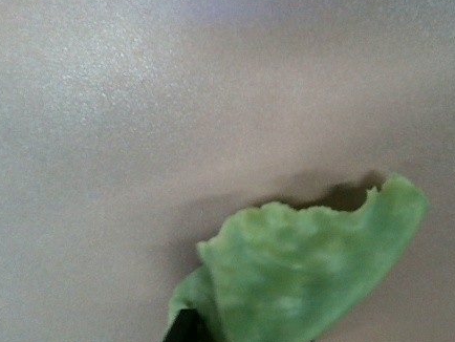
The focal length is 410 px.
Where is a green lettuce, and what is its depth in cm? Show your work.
Position in the image: (283, 271)
Opposite edges: (210, 240), (325, 330)
Apparent size = √((325 - 210)² + (330 - 240)²) = 146 px
Actual size ≈ 4.8 cm
Distance = focal length · actual size / apparent size = 410 · 4.8 / 146 = 13.5 cm
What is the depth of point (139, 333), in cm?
16.4
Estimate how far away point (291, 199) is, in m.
0.142
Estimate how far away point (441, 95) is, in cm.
12.8
